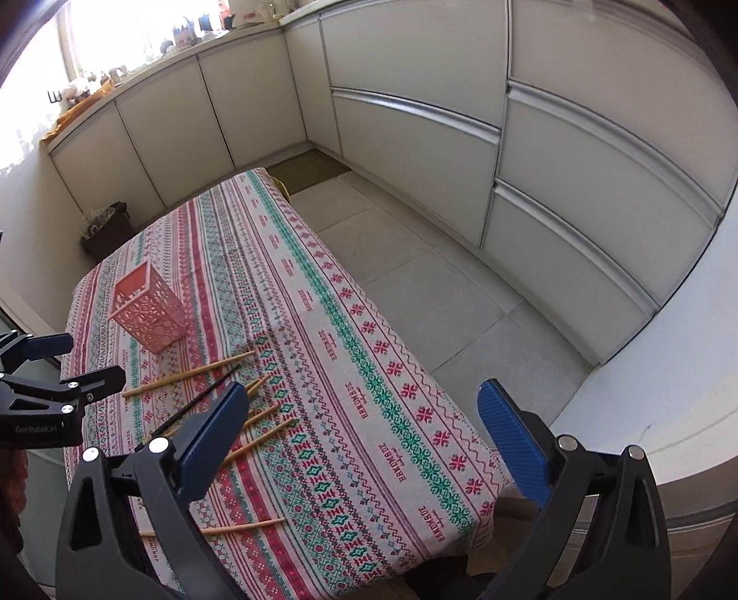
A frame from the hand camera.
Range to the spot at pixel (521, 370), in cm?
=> From the viewpoint of this photo, the spot at pixel (521, 370) is 57.4 centimetres away.
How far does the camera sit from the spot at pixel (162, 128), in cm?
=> The spot at pixel (162, 128) lies at roughly 81.8 centimetres from the camera.
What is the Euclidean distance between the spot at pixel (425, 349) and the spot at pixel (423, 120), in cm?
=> distance from the spot at pixel (425, 349) to the spot at pixel (423, 120) is roughly 56.3 centimetres
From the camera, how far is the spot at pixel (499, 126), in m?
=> The camera sees the spot at pixel (499, 126) at a depth of 0.421 metres.
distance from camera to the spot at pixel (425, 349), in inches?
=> The spot at pixel (425, 349) sits 25.2 inches from the camera.
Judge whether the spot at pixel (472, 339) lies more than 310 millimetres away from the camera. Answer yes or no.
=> Yes
